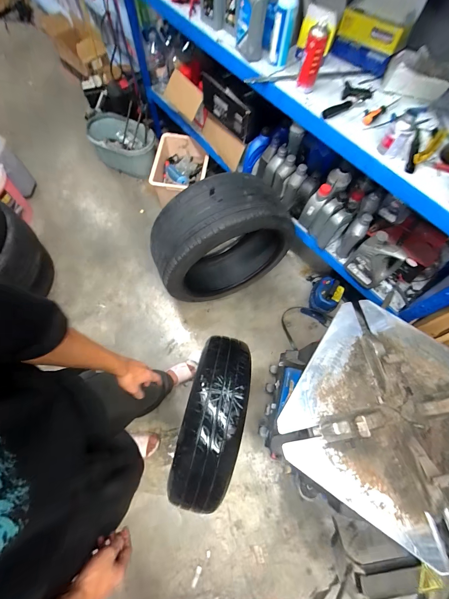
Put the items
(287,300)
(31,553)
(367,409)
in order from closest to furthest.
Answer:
(31,553) < (367,409) < (287,300)

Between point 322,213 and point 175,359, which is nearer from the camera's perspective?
point 322,213

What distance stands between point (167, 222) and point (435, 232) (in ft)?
3.73

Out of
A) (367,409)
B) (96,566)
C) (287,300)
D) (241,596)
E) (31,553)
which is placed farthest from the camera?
(287,300)

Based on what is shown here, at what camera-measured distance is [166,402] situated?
1.35 meters

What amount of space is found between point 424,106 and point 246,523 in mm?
1834

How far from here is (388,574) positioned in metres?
0.87

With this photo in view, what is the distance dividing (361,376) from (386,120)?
0.86 m

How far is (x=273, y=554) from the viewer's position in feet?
3.75

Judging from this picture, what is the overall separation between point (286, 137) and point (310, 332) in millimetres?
1053

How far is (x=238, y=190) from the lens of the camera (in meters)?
1.01

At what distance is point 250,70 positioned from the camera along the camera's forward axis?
3.718 feet

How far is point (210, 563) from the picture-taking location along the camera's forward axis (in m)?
1.13

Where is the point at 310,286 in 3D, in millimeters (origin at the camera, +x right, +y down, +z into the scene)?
(526, -81, 1621)

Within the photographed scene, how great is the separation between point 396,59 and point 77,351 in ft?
4.51

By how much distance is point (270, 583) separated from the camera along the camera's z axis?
1090 millimetres

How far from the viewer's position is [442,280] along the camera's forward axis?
1.15m

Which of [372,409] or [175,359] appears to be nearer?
[372,409]

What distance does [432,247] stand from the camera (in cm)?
117.0

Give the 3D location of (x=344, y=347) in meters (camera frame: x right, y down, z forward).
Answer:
(0.337, 0.134, 0.747)

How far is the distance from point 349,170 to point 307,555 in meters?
1.69

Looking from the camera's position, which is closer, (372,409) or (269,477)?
(372,409)

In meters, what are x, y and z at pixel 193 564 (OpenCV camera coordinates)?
(-0.131, 1.121, 1.124)
